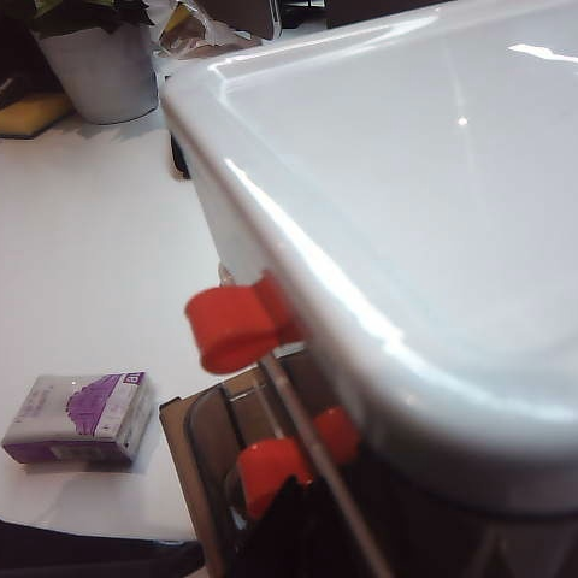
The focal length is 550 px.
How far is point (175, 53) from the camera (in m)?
1.06
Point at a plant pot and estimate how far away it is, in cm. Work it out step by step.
Position in the image: (104, 69)
Opposite edges: (91, 29), (109, 123)
Size in pixels = √((109 - 91)² + (123 - 29)²) = 96 px
Actual size ≈ 13.7 cm
Depth = focal length × actual size / size in pixels = 550 × 13.7 / 96 = 78.5 cm
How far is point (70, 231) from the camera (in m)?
0.58
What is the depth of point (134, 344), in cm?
43.0
